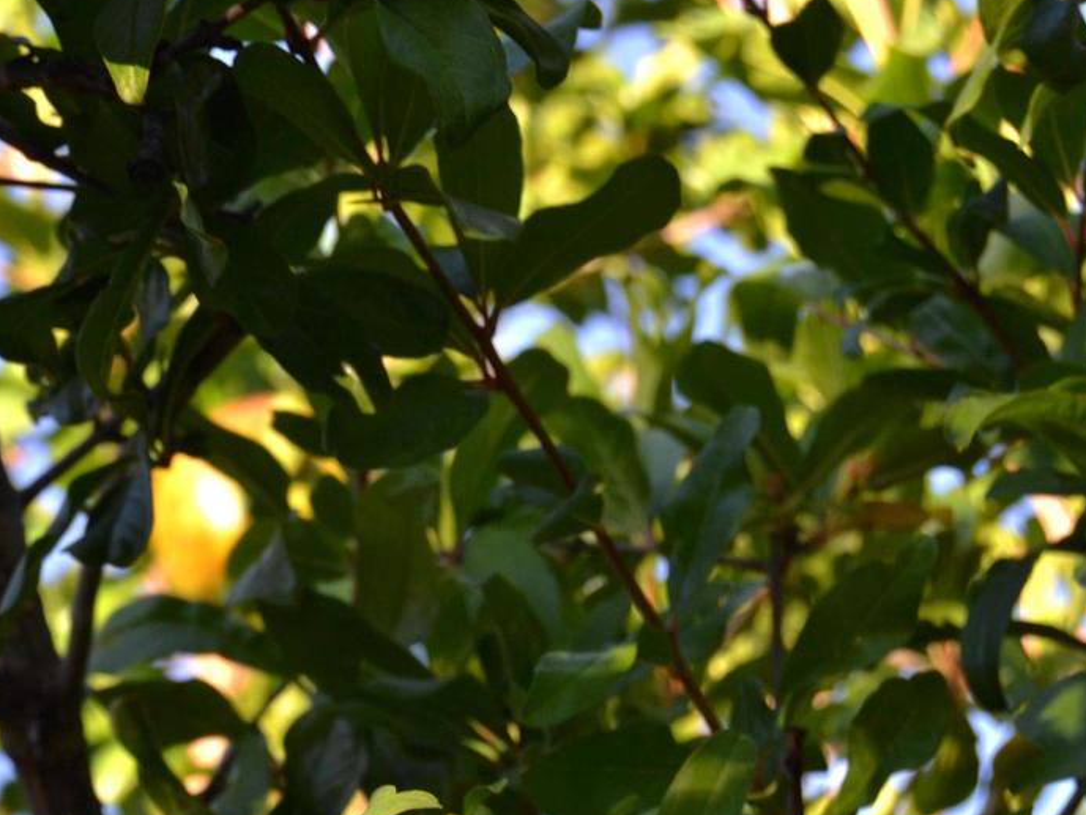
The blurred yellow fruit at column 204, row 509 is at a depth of 43.0 in.
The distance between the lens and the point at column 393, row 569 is 33.3 in.
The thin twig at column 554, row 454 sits 29.4 in from the camera.
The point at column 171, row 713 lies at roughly 32.7 in from the camera.
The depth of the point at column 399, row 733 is 30.1 in.
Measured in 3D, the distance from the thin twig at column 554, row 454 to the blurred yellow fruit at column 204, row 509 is 13.8 in.
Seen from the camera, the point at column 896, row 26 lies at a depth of 41.6 in.
